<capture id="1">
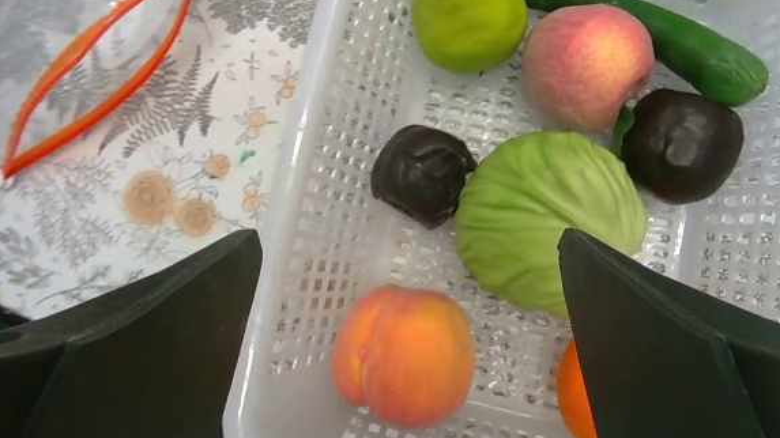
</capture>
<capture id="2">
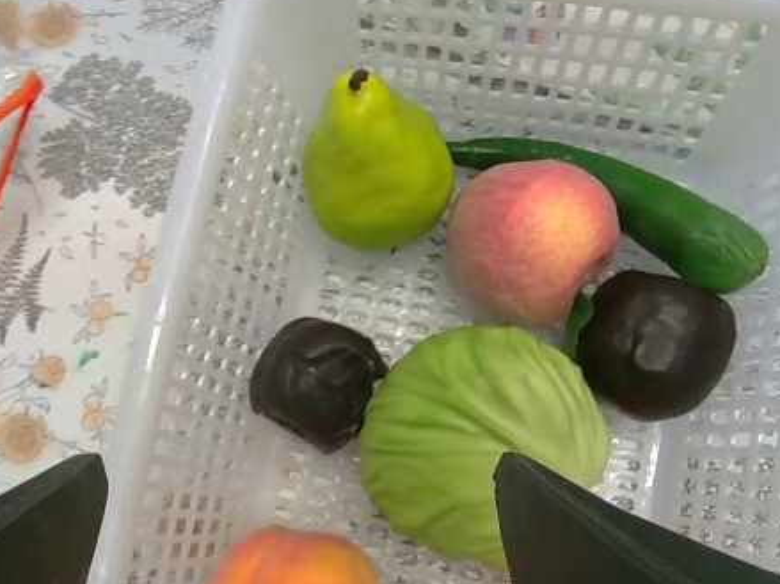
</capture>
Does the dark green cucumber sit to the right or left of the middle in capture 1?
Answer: right
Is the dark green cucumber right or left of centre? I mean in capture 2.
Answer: right
